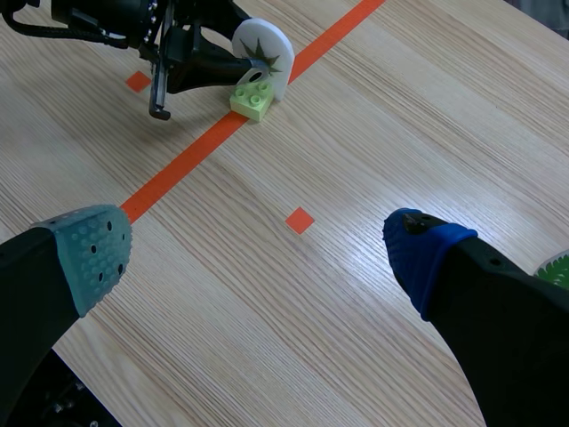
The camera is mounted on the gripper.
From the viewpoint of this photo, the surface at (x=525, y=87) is 39 cm away.
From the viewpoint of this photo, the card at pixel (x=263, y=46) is 29 cm away.
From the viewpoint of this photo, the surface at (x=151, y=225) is 30 cm away.
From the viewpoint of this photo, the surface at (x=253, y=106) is 33 cm away.
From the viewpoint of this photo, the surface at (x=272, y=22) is 39 cm away.
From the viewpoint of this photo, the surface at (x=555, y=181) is 35 cm away.
